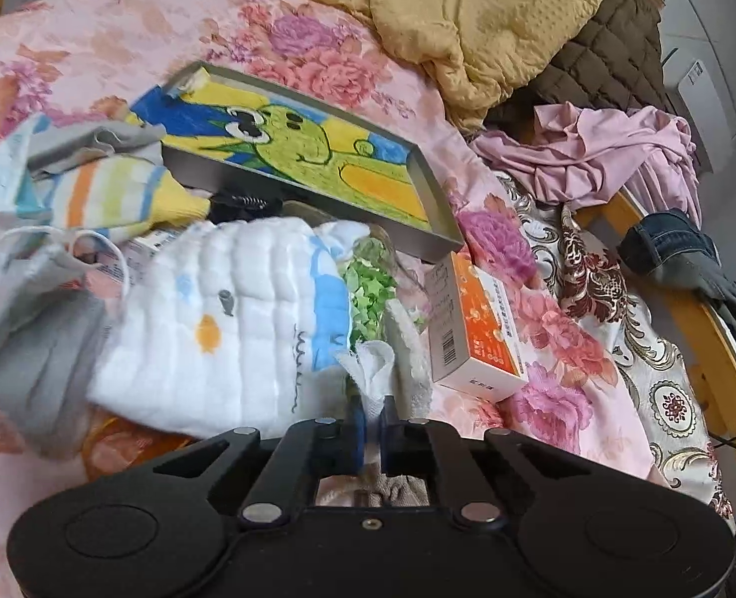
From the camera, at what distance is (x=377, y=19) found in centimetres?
58.1

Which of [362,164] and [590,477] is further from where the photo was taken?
[362,164]

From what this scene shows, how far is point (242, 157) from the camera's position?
34.3 cm

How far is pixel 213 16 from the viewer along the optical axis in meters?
0.432

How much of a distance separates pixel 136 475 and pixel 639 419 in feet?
1.489

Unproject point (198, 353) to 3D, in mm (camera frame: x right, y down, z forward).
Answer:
(-68, 21, 137)

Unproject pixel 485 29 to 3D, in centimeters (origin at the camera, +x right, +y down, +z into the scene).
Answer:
(27.0, -63.7, 67.5)

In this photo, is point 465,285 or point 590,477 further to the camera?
point 465,285

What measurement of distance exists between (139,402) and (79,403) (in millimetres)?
27

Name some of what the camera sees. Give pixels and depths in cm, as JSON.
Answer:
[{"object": "white cloth", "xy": [228, 322], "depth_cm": 14.8}]

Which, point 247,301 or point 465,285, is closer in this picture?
point 247,301

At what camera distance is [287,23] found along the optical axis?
0.518 meters

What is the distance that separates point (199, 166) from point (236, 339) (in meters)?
0.190

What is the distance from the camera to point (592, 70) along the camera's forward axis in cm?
60.9

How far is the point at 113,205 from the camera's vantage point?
16.8 centimetres

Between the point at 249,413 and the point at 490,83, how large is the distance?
2.551 feet

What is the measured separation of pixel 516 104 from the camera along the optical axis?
2.430ft

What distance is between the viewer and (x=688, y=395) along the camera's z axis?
0.327 meters
